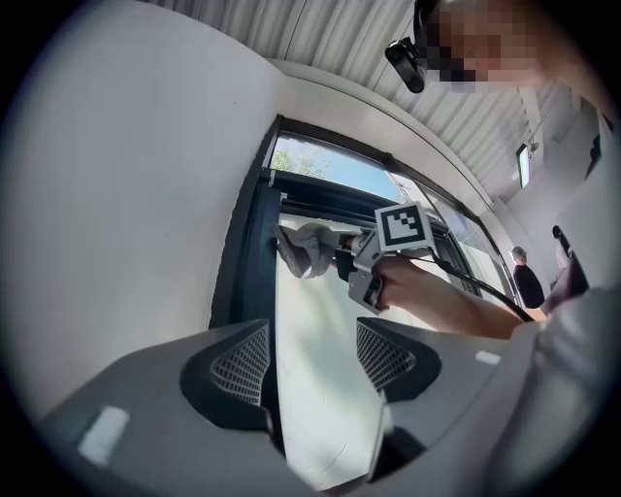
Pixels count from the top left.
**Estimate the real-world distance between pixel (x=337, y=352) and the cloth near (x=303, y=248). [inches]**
That's roughly 9.9 inches.

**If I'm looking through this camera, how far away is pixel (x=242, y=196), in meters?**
0.303 meters.

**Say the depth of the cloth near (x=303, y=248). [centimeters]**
26.6 centimeters from the camera.

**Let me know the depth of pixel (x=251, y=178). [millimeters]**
Close to 344 millimeters.

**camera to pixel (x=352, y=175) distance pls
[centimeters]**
That's 79.5 centimeters.

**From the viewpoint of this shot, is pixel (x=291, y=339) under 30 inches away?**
Yes

